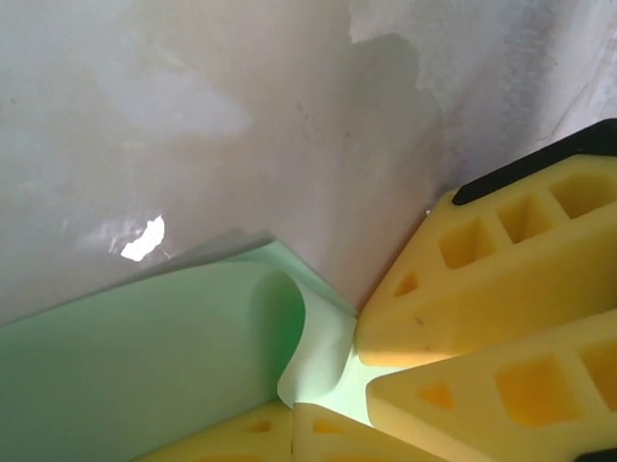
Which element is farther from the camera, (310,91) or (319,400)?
(319,400)

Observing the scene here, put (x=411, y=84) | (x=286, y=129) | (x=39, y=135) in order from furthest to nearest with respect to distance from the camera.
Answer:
(x=411, y=84)
(x=286, y=129)
(x=39, y=135)

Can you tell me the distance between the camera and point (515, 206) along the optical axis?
91 millimetres

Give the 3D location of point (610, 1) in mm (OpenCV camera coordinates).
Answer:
(99, -75, 163)

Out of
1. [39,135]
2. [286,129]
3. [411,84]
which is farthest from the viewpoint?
[411,84]

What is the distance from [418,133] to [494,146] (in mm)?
42

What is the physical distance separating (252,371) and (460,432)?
0.107 feet

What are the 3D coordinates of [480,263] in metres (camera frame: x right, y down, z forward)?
(0.031, 0.006, 0.087)

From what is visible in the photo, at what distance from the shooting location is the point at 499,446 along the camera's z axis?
65 millimetres

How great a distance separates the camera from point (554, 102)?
0.155 meters

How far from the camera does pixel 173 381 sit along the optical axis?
0.211ft

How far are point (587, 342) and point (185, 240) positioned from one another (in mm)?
57

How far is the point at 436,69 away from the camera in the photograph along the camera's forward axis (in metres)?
0.094

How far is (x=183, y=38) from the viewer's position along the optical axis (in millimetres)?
52

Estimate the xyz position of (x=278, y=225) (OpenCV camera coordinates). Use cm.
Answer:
(-0.5, -0.1, 7.4)

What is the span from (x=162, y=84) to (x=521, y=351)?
62mm

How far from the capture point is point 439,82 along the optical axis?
0.097 m

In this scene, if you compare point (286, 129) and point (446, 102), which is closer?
point (286, 129)

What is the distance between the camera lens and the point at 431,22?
0.287ft

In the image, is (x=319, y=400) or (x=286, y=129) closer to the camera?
(x=286, y=129)

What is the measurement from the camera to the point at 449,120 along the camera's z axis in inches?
4.16

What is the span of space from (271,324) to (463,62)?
68mm

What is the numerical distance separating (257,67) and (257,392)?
51mm
